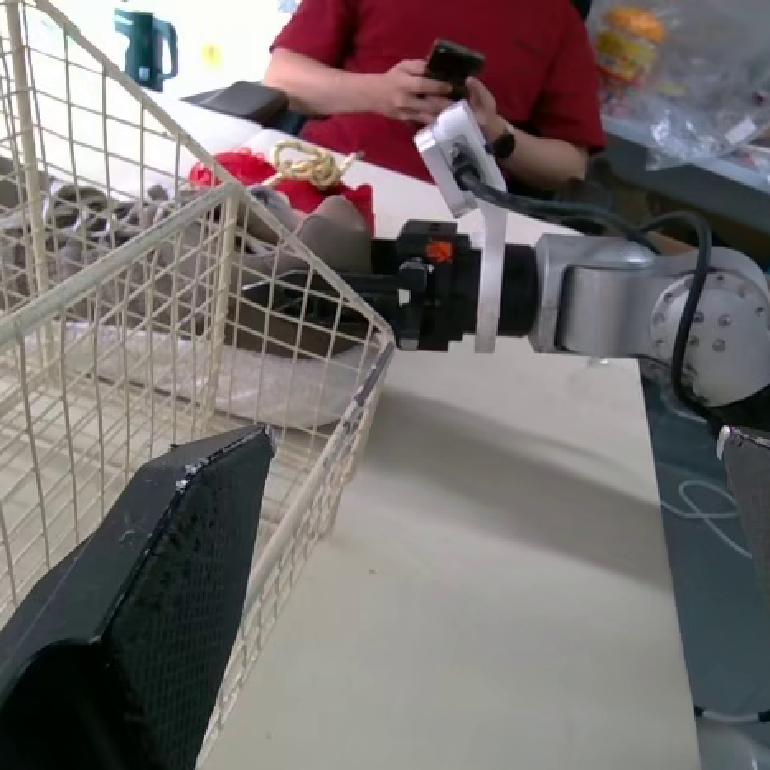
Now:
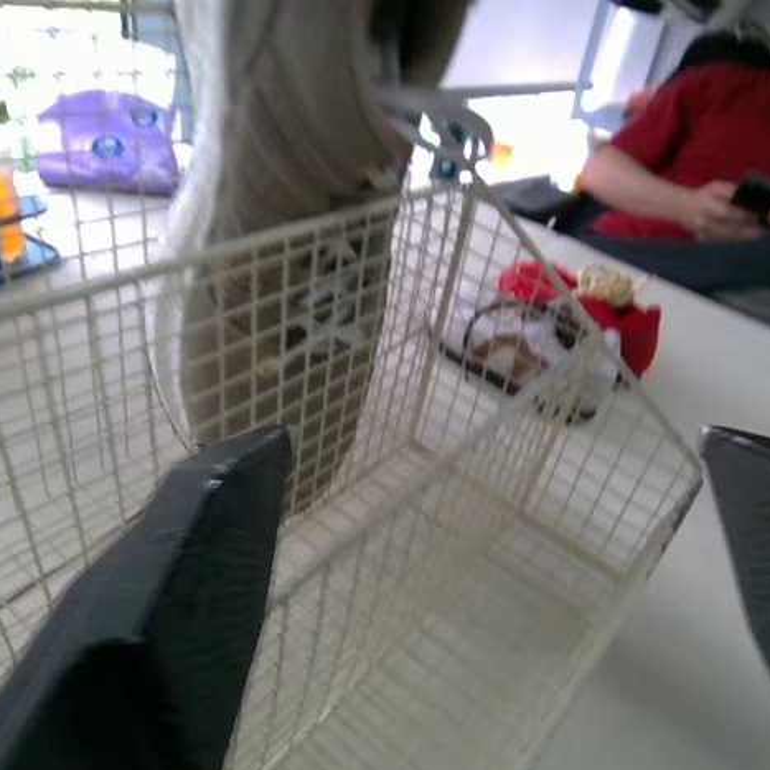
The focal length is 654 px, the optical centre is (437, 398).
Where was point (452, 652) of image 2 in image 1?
hidden
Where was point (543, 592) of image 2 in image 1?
hidden
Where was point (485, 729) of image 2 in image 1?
hidden
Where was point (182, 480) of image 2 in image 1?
on the gripper
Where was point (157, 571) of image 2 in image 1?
on the gripper
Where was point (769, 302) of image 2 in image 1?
hidden
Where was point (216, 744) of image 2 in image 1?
on the gripper
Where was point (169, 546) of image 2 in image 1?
on the gripper
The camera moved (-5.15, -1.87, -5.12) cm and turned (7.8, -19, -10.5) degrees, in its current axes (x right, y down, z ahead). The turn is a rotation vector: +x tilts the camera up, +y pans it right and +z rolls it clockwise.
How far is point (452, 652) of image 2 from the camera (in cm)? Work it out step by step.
Match in image 1: hidden, so can't triangulate
Depth ≈ 30.6 cm
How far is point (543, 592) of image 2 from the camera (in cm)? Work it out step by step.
Match in image 1: hidden, so can't triangulate
Depth ≈ 34.8 cm
